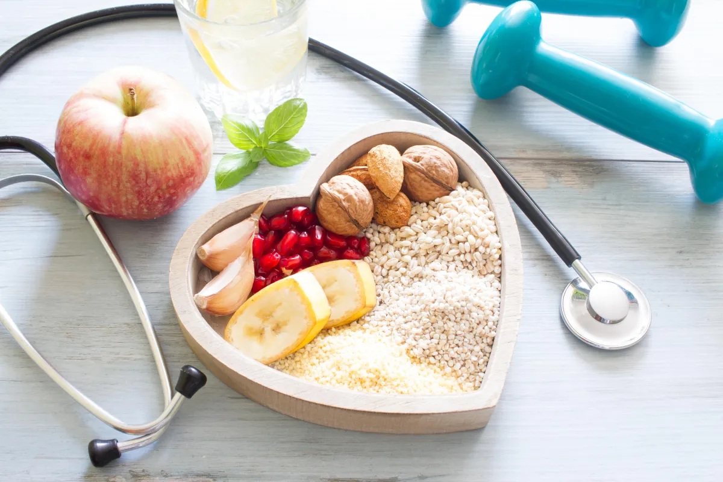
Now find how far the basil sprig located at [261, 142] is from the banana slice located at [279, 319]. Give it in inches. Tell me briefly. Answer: Best guess: 4.6 inches.
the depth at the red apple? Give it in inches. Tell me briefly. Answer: 18.4 inches.
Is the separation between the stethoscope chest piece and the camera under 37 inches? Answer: Yes
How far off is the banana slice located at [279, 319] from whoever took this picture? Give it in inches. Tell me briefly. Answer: That's 18.3 inches.
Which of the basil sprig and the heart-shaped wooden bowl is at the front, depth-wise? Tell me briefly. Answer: It looks like the heart-shaped wooden bowl is nearer.
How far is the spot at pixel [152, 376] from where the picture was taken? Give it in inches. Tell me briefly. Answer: It's 18.4 inches away.
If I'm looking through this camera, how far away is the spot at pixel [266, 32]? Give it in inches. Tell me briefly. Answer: 19.9 inches or so.
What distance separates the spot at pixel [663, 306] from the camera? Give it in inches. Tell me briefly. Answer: Roughly 19.9 inches.
